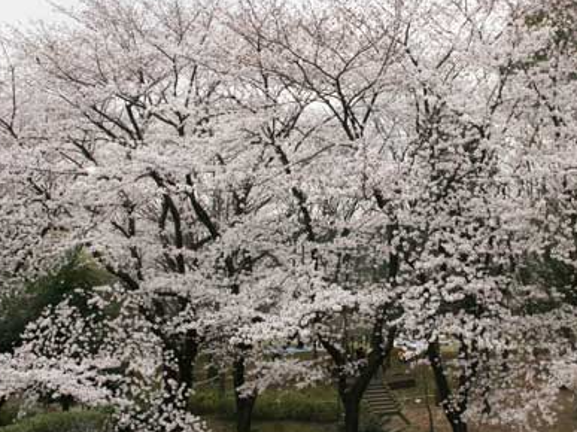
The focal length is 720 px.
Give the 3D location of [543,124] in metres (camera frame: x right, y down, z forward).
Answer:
(4.76, -1.71, 13.20)

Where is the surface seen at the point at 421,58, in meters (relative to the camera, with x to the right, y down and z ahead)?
(2.42, -2.87, 12.97)

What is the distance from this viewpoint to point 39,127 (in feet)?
51.4

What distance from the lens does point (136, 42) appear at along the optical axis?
48.3 feet

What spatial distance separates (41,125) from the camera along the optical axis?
15.7 meters

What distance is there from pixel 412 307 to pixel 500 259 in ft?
6.22

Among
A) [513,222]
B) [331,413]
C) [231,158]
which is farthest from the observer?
[331,413]

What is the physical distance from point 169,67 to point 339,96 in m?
4.07

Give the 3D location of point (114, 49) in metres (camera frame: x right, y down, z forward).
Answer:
(-3.53, -3.37, 14.73)

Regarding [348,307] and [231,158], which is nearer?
[348,307]

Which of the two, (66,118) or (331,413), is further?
(331,413)

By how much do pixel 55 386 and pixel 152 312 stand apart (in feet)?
9.29

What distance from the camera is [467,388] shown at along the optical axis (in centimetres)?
1286

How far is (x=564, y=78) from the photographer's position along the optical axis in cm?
1367

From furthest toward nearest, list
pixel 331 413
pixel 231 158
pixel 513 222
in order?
pixel 331 413 > pixel 231 158 > pixel 513 222

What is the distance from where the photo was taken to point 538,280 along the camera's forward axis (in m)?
14.3

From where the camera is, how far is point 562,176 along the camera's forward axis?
11.9m

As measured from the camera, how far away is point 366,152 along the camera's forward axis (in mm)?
11836

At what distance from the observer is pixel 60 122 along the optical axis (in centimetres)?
1529

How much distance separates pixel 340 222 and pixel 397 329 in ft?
6.96

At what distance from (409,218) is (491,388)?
11.5ft

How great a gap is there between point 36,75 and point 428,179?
8.70 m
